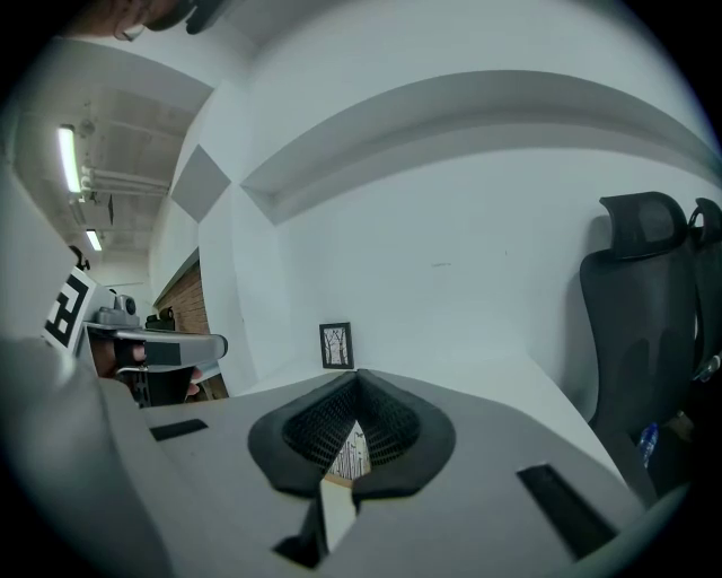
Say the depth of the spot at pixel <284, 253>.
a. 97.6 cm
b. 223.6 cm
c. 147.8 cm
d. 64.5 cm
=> d.
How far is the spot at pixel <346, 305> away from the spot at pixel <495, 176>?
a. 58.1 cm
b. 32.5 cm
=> a.
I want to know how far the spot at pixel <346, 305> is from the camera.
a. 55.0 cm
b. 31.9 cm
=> a.
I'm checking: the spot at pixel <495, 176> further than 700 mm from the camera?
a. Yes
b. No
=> b.
